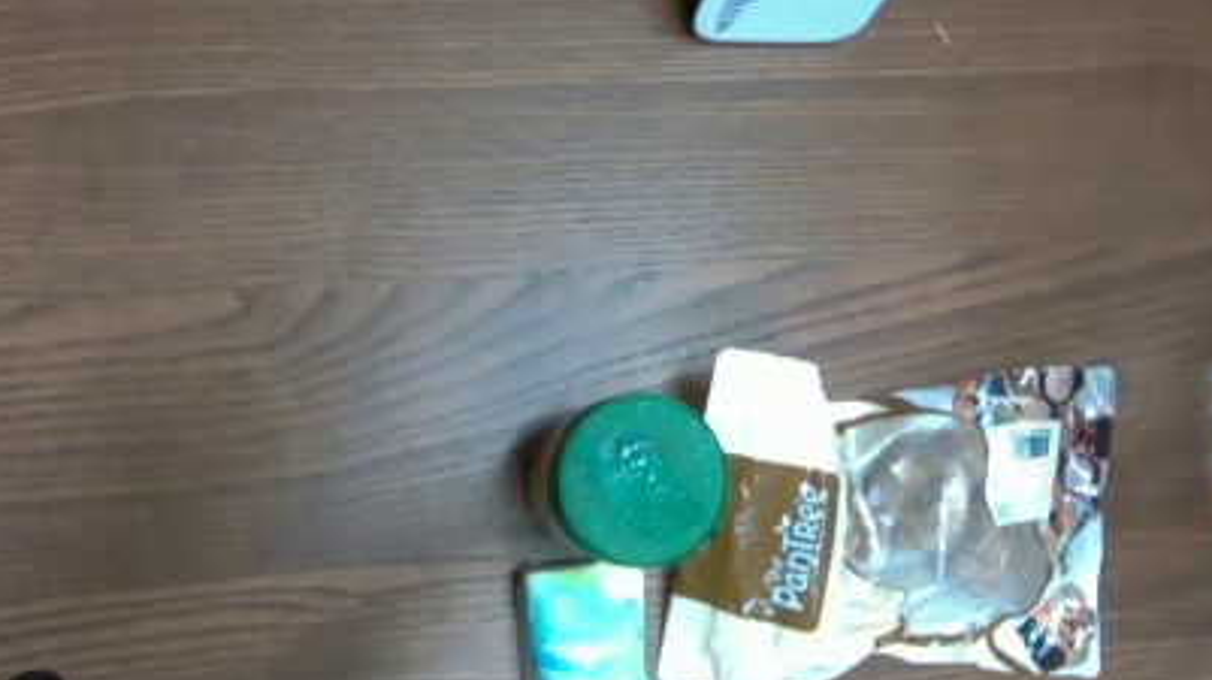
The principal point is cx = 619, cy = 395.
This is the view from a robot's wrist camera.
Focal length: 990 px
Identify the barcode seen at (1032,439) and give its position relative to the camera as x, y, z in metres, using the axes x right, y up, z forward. (0.206, -0.023, 0.488)
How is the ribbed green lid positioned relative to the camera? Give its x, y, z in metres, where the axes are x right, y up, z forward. (0.007, -0.027, 0.369)
